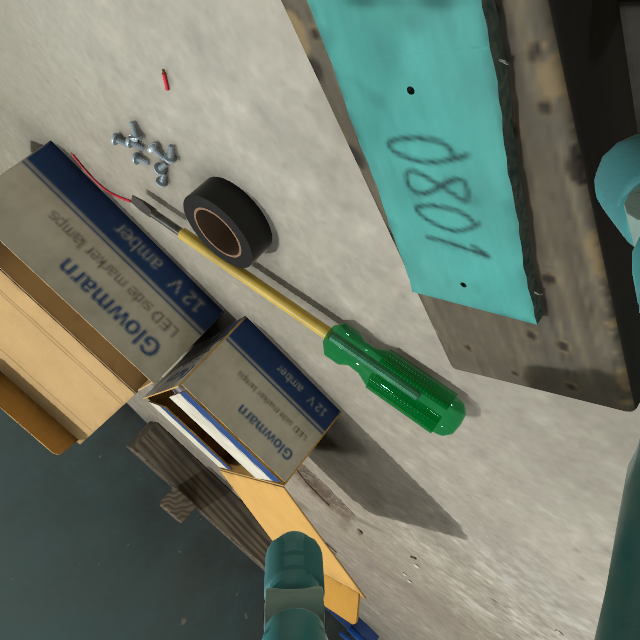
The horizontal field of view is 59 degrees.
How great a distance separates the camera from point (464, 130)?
0.464 feet

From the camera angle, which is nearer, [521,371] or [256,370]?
[521,371]

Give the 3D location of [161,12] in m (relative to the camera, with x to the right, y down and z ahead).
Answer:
(-0.070, -0.136, 0.248)

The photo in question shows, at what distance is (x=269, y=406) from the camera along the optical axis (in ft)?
1.475

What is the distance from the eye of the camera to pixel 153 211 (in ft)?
1.274

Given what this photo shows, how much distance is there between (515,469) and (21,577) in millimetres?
1437

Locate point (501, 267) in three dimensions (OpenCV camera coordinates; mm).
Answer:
(55, -16, 169)

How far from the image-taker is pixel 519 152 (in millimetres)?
142

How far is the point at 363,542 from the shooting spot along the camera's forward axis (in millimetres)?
822

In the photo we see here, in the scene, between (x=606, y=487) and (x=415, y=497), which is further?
(x=415, y=497)

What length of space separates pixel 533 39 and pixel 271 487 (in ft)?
1.366

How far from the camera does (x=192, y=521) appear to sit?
5.527 feet

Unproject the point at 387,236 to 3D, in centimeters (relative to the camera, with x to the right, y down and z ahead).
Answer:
(3.1, -3.9, 26.1)

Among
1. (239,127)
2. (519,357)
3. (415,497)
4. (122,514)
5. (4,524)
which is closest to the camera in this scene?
(519,357)

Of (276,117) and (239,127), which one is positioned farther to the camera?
(239,127)

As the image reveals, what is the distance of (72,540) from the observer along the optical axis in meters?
1.444

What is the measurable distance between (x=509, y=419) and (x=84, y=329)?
0.412 meters

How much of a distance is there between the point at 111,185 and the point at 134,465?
4.113 feet

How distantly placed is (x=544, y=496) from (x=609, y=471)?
0.074 metres

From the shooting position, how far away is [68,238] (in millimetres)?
439

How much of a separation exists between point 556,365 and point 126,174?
0.326 metres

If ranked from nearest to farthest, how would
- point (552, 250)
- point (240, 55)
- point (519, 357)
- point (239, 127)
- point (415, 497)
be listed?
point (552, 250), point (519, 357), point (240, 55), point (239, 127), point (415, 497)

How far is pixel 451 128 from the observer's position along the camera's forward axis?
5.65 inches
